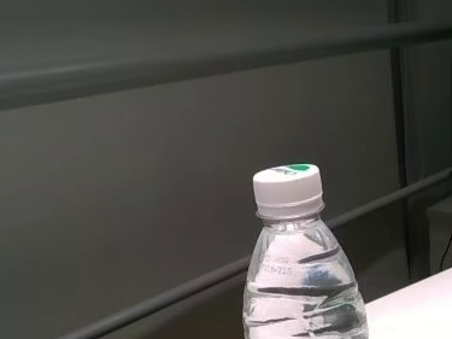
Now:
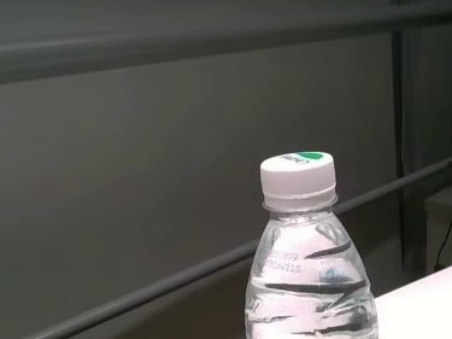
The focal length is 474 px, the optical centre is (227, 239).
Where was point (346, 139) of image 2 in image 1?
[346, 153]
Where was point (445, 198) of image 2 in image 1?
[446, 207]
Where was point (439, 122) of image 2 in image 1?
[440, 133]
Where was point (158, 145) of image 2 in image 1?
[166, 161]
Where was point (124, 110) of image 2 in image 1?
[133, 128]
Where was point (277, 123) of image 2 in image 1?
[280, 138]
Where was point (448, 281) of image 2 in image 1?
[443, 284]
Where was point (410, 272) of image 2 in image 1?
[416, 281]
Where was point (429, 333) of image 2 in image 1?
[423, 332]
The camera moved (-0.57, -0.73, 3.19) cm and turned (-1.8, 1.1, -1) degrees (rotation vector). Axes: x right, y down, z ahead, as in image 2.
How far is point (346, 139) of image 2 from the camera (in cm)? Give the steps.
In image 1: (346, 153)
Lens distortion: small
Without the rotation = (346, 153) rotated by (1.8, -1.1, 1) degrees = (339, 140)
Shift in x = 339 - 346 = -7 px, too small to triangulate
Estimated depth ≈ 118.0 cm
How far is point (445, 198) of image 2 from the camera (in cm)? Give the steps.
In image 1: (446, 207)
Lens distortion: small
Without the rotation = (446, 207) rotated by (1.8, -1.1, 1) degrees = (436, 196)
Shift in x = 436 - 445 = -9 px, too small to triangulate
Estimated depth ≈ 105.2 cm
